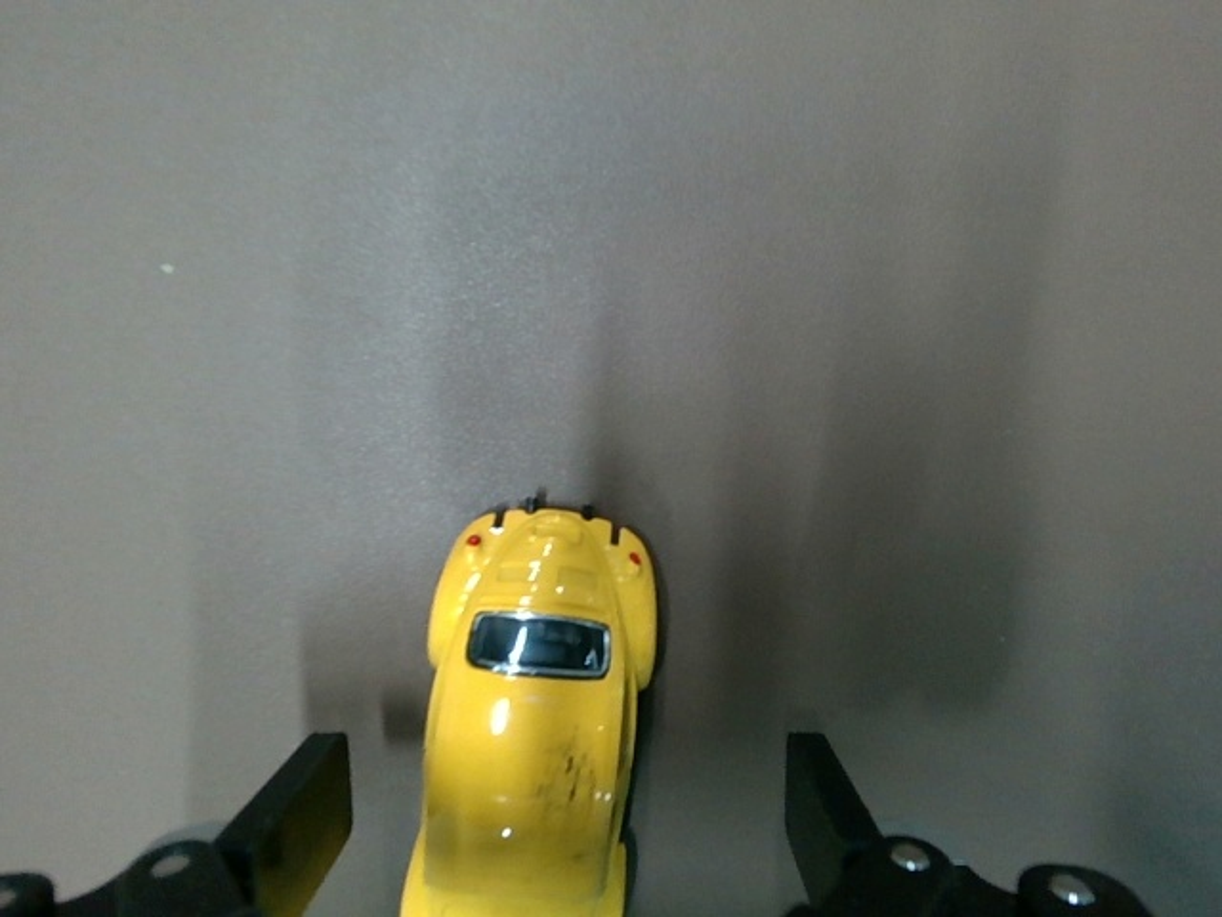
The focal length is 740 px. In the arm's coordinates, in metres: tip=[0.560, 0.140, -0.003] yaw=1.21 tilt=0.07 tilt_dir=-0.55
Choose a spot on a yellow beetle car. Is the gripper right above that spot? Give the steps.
Yellow beetle car: pixel (531, 734)
Going straight down, the gripper lands at: (570, 746)
Error right in the picture ≈ -0.004 m
Error up in the picture ≈ 0.020 m
Picture right, in the arm's axes = (cos(yaw), sin(yaw)) = (cos(1.21), sin(1.21)) = (0.353, 0.936)
Picture up, in the arm's axes = (-sin(yaw), cos(yaw)) = (-0.936, 0.353)
Move = error right × picture right + error up × picture up = -0.004 × (0.353, 0.936) + 0.020 × (-0.936, 0.353) = (-0.020, 0.003) m
Goal = tip + move = (0.560, 0.140) + (-0.020, 0.003) = (0.540, 0.143) m
Length of the move = √((-0.020)² + 0.003²) = 0.02022 m
Lined up (within 0.02 m)? 0.02022 ≥ 0.02, so no
